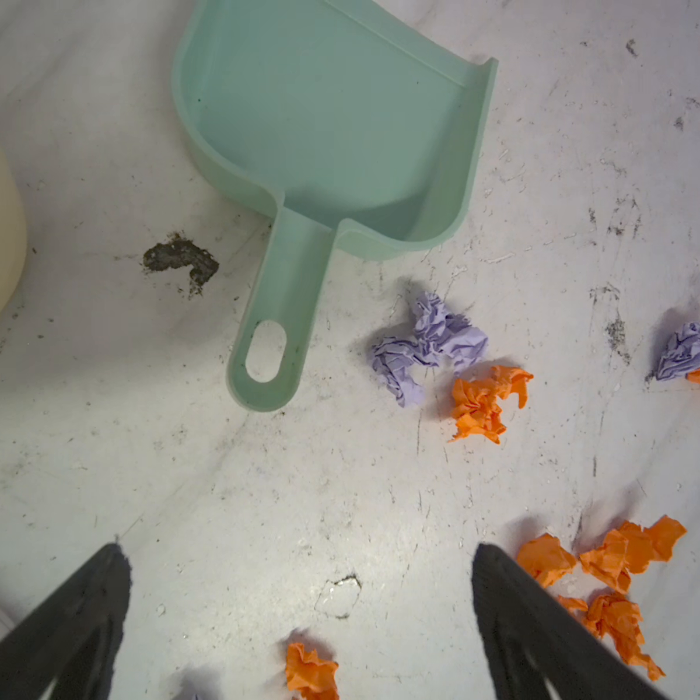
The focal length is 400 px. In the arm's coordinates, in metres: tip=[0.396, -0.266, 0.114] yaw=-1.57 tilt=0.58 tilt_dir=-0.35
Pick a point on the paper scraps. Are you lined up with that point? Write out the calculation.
Paper scraps: pixel (479, 403)
Going straight down, the gripper lands at: (257, 477)
Error right in the image ~ 0.111 m
Error up in the image ~ 0.031 m
Image right, in the arm's axes = (cos(yaw), sin(yaw)) = (cos(-1.57), sin(-1.57)) = (0.001, -1.000)
Image up, in the arm's axes = (-sin(yaw), cos(yaw)) = (1.000, 0.001)
Move = error right * image right + error up * image up = 0.111 * (0.001, -1.000) + 0.031 * (1.000, 0.001) = (0.031, -0.111) m
New position = tip + move = (0.396, -0.266) + (0.031, -0.111) = (0.427, -0.377) m
Distance to move = sqrt(0.031**2 + (-0.111)**2) = 0.115 m
Lined up (within 0.02 m)? 0.115 >= 0.02, so no
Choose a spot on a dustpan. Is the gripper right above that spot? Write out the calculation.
Dustpan: pixel (331, 121)
Going straight down, the gripper lands at: (257, 477)
Error right in the image ~ 0.036 m
Error up in the image ~ 0.164 m
Image right, in the arm's axes = (cos(yaw), sin(yaw)) = (cos(-1.57), sin(-1.57)) = (0.001, -1.000)
Image up, in the arm's axes = (-sin(yaw), cos(yaw)) = (1.000, 0.001)
Move = error right * image right + error up * image up = 0.036 * (0.001, -1.000) + 0.164 * (1.000, 0.001) = (0.164, -0.036) m
New position = tip + move = (0.396, -0.266) + (0.164, -0.036) = (0.560, -0.302) m
Distance to move = sqrt(0.164**2 + (-0.036)**2) = 0.168 m
Lined up (within 0.02 m)? 0.168 >= 0.02, so no
